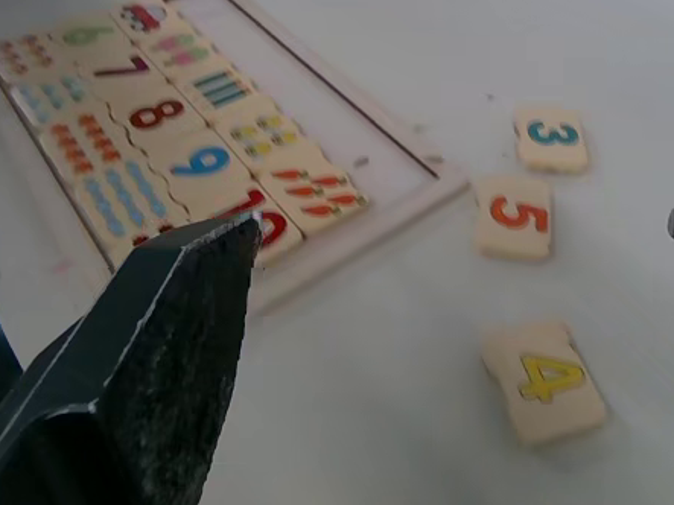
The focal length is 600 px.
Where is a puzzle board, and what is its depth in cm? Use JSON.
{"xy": [174, 110], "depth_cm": 23.8}
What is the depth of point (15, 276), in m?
0.186
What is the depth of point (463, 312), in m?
0.187
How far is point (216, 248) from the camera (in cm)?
8.4
